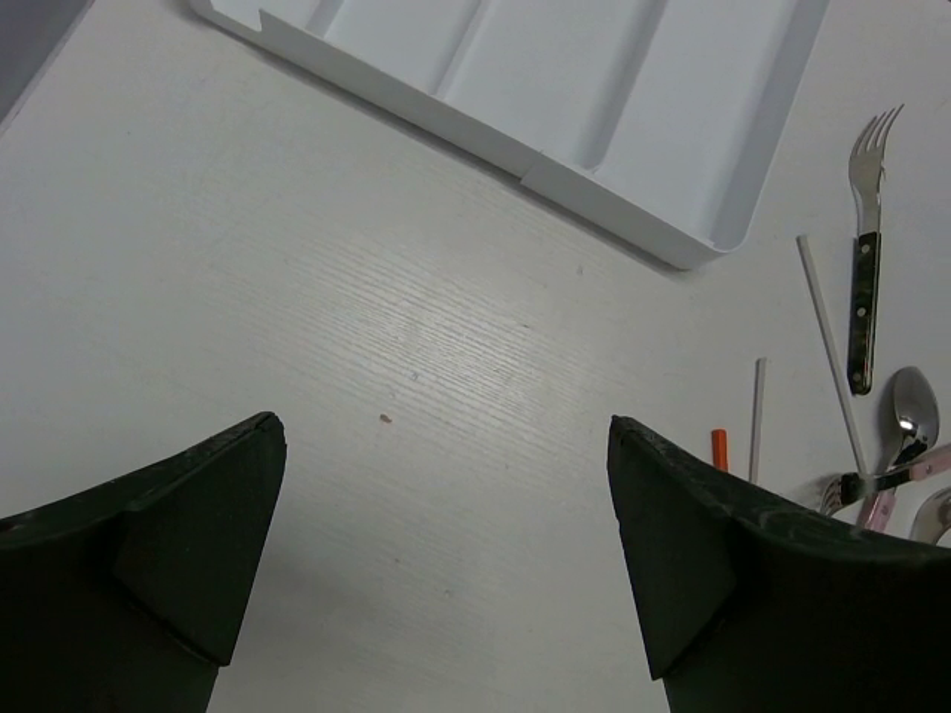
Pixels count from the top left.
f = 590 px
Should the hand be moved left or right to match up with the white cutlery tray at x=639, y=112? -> Looks like right.
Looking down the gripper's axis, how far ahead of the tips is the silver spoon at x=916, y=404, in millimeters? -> 153 millimeters more.
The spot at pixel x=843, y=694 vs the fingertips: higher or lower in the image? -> In the image, the spot at pixel x=843, y=694 appears lower than the fingertips.
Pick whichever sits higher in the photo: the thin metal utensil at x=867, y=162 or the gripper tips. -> In the photo, the thin metal utensil at x=867, y=162 appears higher than the gripper tips.
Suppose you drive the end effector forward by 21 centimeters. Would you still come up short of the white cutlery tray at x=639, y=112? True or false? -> true
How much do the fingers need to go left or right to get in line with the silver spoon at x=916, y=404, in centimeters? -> Maybe 32.0 centimeters to the right.
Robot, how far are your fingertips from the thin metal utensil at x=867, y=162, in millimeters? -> I'd put it at 440 millimeters.
